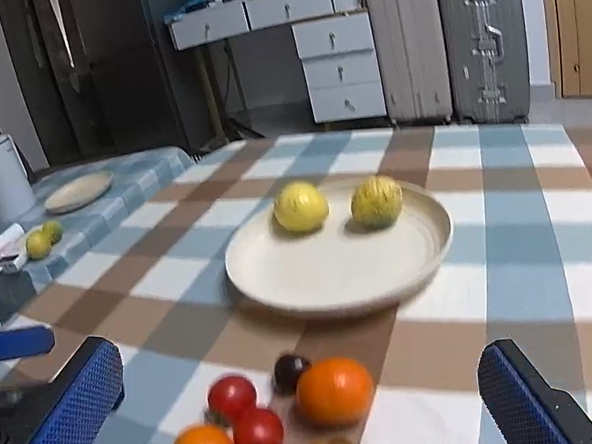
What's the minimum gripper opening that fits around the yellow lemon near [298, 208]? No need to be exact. 5 cm
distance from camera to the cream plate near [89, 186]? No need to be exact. 103 cm
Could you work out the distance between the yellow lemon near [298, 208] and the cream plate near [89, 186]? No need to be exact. 83 cm
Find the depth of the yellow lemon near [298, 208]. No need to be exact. 41 cm
